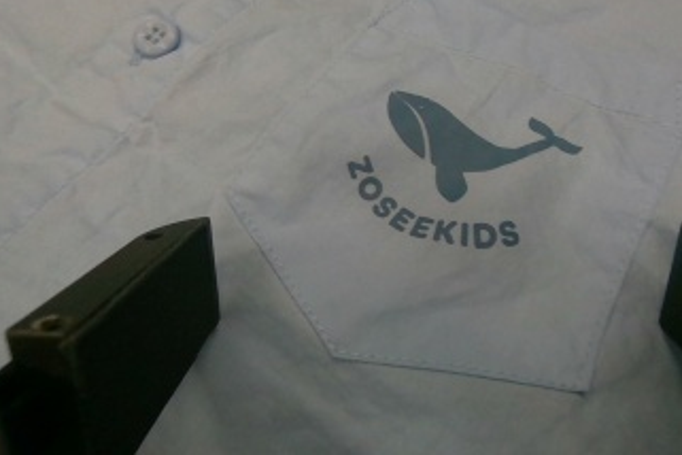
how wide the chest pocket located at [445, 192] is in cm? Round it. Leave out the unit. 9
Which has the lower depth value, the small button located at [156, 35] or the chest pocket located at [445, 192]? chest pocket
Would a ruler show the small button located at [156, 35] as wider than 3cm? nope
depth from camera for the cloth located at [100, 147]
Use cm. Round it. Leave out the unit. 11
